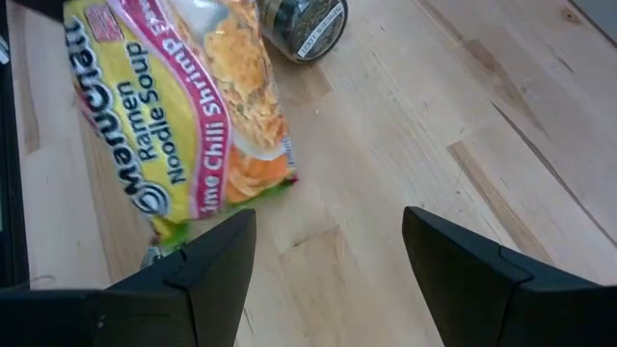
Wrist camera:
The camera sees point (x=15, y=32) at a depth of 34 cm.
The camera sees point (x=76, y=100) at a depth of 29 cm.
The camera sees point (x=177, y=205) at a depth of 17 cm.
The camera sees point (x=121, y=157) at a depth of 15 cm.
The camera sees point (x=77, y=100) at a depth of 29 cm.
